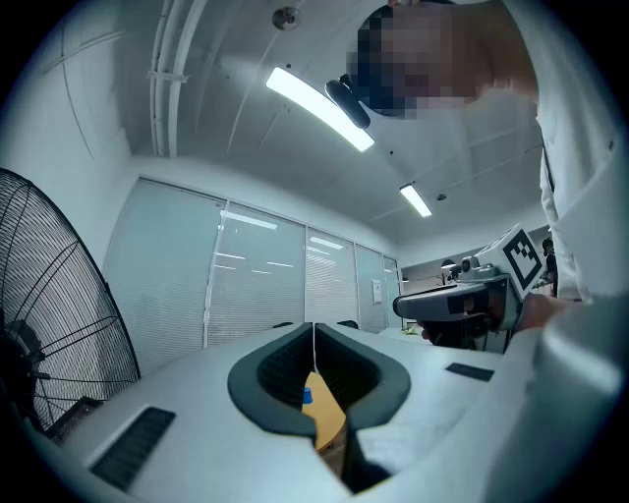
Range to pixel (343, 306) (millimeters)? 2228 mm
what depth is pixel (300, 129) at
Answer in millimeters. 1756 mm
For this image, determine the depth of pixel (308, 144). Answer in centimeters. 199.5 cm
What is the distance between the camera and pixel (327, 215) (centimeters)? 254.0 cm
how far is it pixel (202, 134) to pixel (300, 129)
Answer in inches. 54.2 in
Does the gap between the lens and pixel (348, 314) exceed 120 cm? yep
